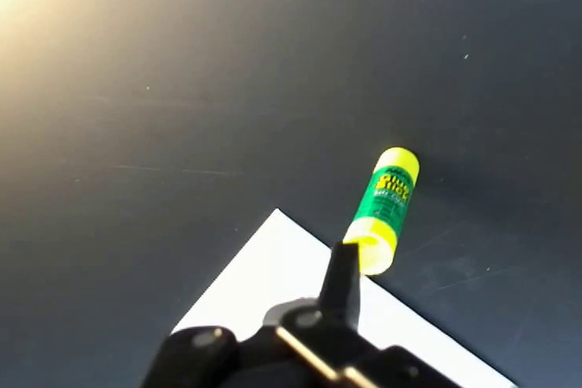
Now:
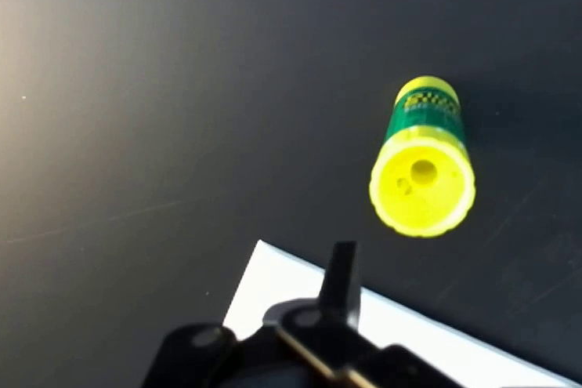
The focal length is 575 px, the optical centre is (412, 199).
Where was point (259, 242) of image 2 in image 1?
[275, 211]
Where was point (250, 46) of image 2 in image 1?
[296, 100]
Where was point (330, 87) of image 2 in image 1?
[341, 136]
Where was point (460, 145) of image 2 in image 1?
[391, 234]
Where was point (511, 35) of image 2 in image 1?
[460, 138]
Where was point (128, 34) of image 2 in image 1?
[221, 72]
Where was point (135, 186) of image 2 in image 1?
[204, 158]
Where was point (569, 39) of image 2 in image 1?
[494, 150]
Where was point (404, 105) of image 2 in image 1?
[376, 184]
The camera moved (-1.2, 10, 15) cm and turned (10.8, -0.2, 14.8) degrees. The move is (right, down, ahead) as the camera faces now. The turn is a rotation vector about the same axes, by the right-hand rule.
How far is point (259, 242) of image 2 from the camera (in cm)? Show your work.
Match in image 1: (275, 211)
Lens distortion: small
With the camera's turn undone = (275, 211) rotated by (-10.8, 0.2, -14.8) degrees = (295, 356)
Parallax in y = 356 − 242 = 114 px
Pixels from centre = 356 − 199 = 157 px
Depth = (focal length × move down − pixels from centre × move ahead) / parallax = (575 × 10 − 157 × 15) / 114 = (5750 − 2355) / 114 = 3395 / 114 = 29.8 cm
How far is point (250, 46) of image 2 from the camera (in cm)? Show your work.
Match in image 1: (296, 100)
Lens distortion: small
With the camera's turn undone = (296, 100) rotated by (-10.8, 0.2, -14.8) degrees = (292, 240)
Parallax in y = 240 − 46 = 194 px
Pixels from centre = 240 − 199 = 41 px
Depth = (focal length × move down − pixels from centre × move ahead) / parallax = (575 × 10 − 41 × 15) / 194 = (5750 − 615) / 194 = 5135 / 194 = 26.5 cm
